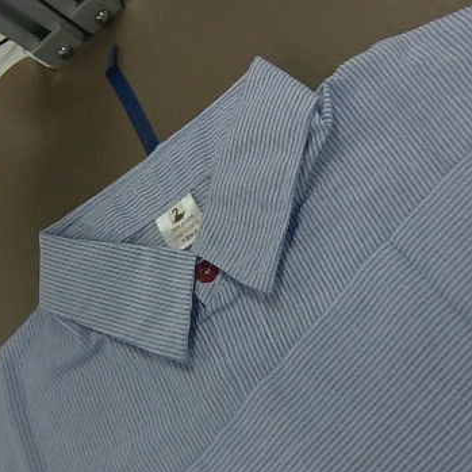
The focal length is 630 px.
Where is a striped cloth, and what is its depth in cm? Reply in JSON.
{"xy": [119, 388], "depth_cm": 32.9}
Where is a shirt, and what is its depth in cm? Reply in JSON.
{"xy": [61, 451], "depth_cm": 33.4}
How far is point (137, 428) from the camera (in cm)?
31.7
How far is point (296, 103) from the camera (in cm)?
30.6
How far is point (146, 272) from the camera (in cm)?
33.2
